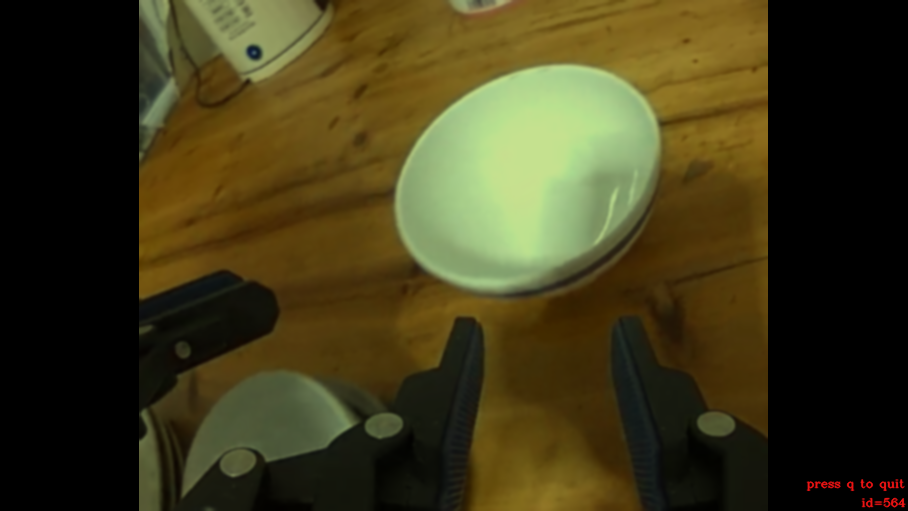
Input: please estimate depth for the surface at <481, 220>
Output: 8.5in
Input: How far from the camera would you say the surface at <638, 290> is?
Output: 8.1in
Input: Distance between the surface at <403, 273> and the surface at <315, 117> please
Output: 8.3in
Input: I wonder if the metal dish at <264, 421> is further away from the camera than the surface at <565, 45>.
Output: no
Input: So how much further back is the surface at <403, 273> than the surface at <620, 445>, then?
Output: 3.8in
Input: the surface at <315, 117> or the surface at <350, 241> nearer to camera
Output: the surface at <350, 241>
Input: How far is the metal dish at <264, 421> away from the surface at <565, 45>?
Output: 11.6in
